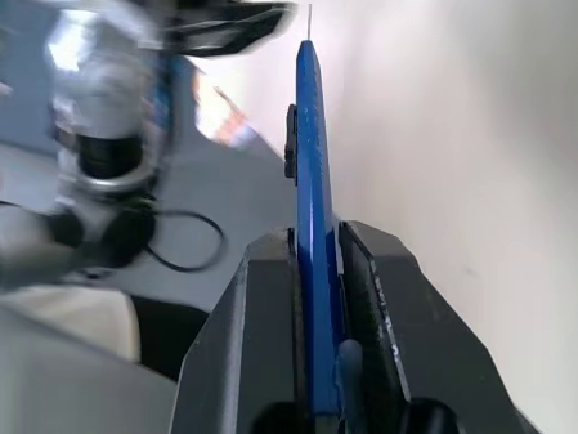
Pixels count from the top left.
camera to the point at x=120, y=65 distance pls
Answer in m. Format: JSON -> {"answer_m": 0.319}
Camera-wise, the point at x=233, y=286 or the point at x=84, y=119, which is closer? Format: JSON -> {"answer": "point at x=233, y=286"}
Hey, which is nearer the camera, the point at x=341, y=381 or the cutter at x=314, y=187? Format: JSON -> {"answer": "point at x=341, y=381"}
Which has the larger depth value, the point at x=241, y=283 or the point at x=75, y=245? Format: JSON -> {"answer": "point at x=75, y=245"}
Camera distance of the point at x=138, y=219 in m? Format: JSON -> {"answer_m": 0.404}
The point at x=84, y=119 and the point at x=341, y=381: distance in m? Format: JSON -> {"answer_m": 0.314}
